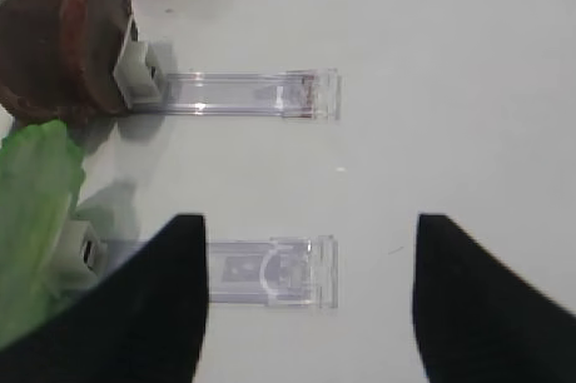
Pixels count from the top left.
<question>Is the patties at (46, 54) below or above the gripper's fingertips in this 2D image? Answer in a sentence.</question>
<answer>The patties at (46, 54) appears above the gripper's fingertips in the 2D image.</answer>
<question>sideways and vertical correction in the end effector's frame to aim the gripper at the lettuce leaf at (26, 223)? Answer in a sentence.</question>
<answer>The gripper should go 12.7 centimetres to the left and 7.5 centimetres down.</answer>
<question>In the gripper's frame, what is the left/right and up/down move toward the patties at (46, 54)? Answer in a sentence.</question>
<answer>The in-plane displacement from the gripper axis to the patties at (46, 54) amounts to 15.8 centimetres to the left and 2.8 centimetres down.</answer>
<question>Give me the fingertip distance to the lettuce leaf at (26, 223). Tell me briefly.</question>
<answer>20.3 centimetres from the fingertips.</answer>
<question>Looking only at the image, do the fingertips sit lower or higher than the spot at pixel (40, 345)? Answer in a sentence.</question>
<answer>The fingertips are higher in the image.</answer>
